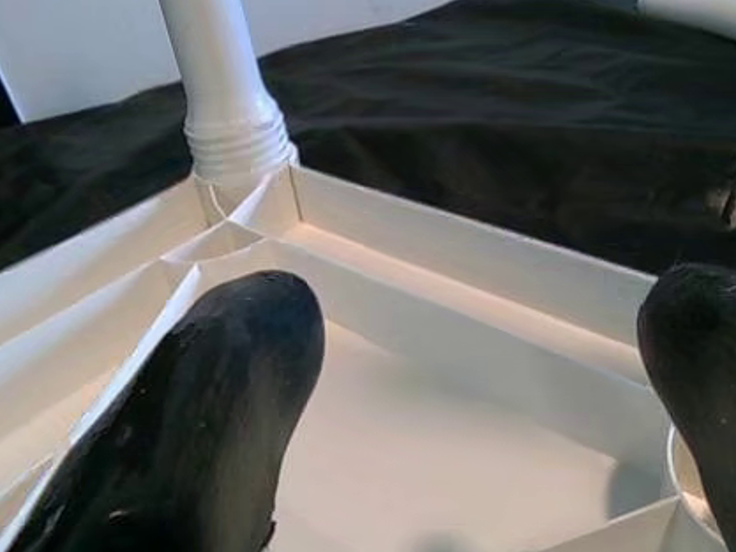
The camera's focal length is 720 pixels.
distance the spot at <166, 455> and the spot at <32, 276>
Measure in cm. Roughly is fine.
about 25 cm

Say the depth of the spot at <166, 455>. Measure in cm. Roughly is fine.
about 6 cm

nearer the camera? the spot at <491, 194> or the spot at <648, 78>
the spot at <491, 194>

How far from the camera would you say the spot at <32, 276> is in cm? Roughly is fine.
about 29 cm

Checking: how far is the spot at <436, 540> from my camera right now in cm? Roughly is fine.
about 19 cm

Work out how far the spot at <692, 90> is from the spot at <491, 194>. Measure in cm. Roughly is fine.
about 17 cm

